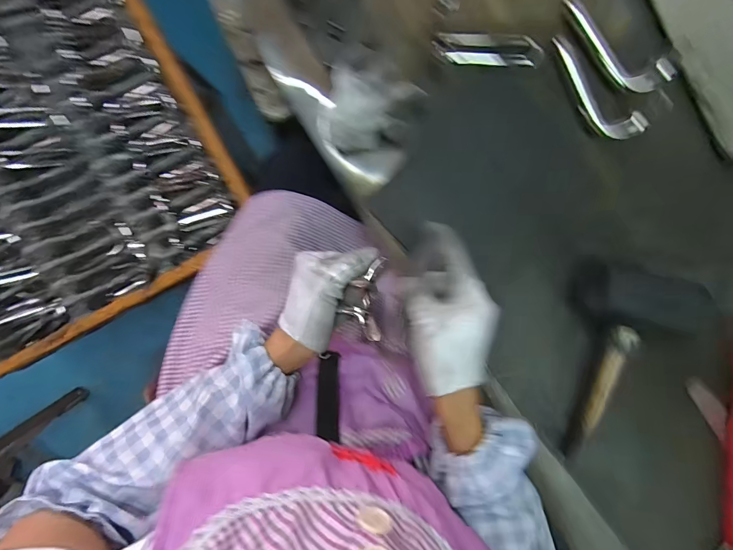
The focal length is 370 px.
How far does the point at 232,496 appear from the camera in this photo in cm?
22.5

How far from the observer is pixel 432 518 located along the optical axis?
10.02 inches

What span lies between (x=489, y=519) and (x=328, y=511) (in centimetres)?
17.5

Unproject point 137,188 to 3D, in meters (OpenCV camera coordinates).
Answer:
(-0.386, -0.146, 0.627)

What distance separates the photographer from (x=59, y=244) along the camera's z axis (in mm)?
652

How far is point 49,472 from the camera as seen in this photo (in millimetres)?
285

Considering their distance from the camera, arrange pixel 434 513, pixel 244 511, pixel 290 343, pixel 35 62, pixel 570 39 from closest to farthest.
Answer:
pixel 244 511 < pixel 434 513 < pixel 290 343 < pixel 570 39 < pixel 35 62

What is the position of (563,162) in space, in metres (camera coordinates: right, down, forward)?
(0.217, -0.124, 0.409)

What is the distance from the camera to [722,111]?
39.7cm

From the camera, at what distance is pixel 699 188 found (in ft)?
1.439

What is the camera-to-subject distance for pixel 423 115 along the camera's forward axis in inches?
16.00

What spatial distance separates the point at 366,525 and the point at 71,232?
716 millimetres

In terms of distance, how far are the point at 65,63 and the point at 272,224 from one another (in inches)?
18.40

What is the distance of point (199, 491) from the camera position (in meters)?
0.220

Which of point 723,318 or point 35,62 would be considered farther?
point 35,62

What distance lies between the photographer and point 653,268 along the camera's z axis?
1.287ft

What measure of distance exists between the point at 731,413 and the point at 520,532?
1.182 feet

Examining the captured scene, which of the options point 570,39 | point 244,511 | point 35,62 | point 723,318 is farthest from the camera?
point 35,62

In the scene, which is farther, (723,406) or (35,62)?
(35,62)

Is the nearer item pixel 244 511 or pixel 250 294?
pixel 244 511

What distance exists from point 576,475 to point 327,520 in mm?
375

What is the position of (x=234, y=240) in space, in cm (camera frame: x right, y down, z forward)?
(-18.0, -4.7, 50.7)

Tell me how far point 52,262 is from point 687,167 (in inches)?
37.69
